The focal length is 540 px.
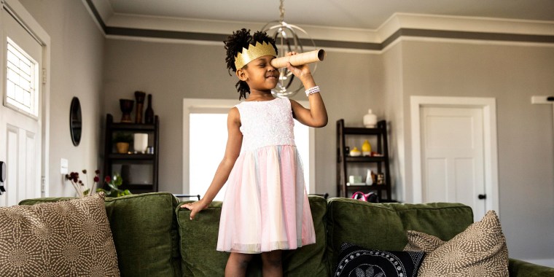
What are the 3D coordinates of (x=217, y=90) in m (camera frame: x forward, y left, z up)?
(5.80, 0.64, 0.51)

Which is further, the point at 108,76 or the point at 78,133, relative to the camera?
the point at 108,76

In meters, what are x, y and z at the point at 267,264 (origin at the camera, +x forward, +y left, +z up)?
(1.98, 0.04, -0.46)

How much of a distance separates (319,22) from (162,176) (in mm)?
2336

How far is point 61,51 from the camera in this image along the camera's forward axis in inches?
157

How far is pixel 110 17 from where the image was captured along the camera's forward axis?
5523mm

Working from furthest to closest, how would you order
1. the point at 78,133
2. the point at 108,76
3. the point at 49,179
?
1. the point at 108,76
2. the point at 78,133
3. the point at 49,179

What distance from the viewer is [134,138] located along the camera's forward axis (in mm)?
5453

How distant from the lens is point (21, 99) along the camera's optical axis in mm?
3230

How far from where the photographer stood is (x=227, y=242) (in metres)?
1.90

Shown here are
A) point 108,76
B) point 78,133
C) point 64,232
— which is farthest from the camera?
point 108,76

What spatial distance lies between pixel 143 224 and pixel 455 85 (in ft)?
14.6

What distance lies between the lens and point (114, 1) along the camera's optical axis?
5.16 metres

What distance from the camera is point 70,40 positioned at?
4219mm

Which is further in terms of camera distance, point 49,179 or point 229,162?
point 49,179

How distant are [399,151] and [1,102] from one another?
3.96 metres

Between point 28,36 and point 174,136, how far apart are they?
251 centimetres

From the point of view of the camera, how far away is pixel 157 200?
83.0 inches

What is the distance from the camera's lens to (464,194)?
19.1ft

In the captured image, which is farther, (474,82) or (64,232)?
(474,82)

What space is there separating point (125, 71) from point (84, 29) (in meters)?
1.03

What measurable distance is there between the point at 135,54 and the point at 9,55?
2.70m

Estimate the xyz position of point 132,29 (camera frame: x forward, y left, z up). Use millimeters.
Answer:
(5648, 1509, 1136)
